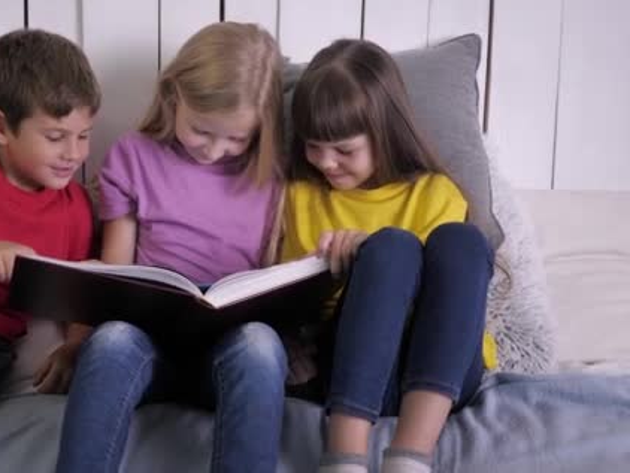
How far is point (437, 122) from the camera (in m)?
2.643
